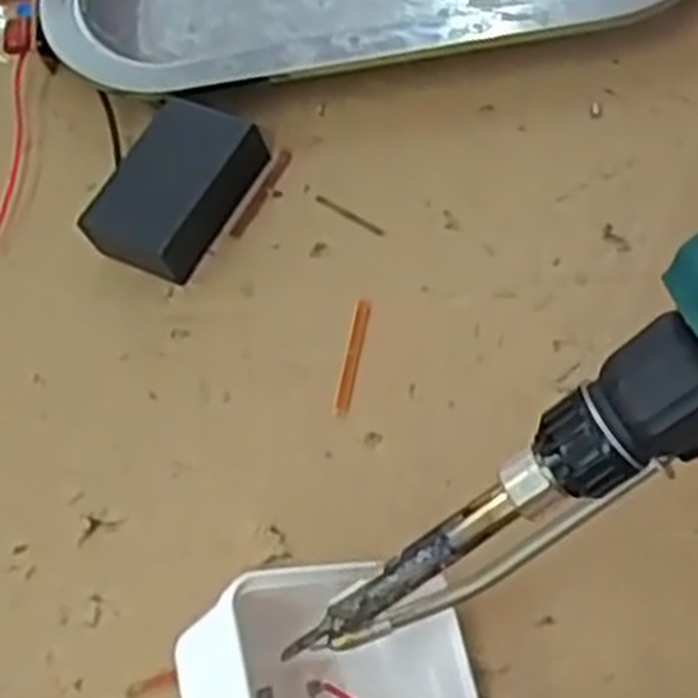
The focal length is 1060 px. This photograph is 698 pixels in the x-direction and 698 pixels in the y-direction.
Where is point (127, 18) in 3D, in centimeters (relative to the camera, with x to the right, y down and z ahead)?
(-7.0, -10.7, 35.1)

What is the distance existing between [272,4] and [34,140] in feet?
0.277

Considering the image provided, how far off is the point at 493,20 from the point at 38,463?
17.1 cm

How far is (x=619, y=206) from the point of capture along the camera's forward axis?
286 mm

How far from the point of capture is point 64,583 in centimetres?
27.6

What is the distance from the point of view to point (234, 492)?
27.5 centimetres

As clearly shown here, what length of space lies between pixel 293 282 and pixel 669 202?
10.7 centimetres

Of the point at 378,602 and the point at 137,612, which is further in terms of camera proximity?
the point at 137,612

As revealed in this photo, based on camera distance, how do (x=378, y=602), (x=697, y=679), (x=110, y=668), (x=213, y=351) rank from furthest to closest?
(x=213, y=351), (x=110, y=668), (x=697, y=679), (x=378, y=602)

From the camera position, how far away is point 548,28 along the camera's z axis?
0.968 feet

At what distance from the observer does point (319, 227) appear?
30.4 cm

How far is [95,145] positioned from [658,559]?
0.206 meters

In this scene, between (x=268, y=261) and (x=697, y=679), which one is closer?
(x=697, y=679)

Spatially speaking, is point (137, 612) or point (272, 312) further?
point (272, 312)

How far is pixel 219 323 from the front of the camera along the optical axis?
0.298 m

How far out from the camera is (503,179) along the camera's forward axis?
0.980ft

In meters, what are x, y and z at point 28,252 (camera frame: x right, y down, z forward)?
(-0.090, -0.029, 0.324)

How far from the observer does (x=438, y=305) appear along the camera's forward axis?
286 millimetres

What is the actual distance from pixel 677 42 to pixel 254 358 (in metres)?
0.156

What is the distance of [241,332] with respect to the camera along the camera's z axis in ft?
0.968

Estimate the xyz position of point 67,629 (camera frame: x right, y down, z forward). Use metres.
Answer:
(-0.064, 0.065, 0.271)

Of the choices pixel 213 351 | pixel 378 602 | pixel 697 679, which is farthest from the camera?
pixel 213 351

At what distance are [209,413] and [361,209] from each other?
0.070m
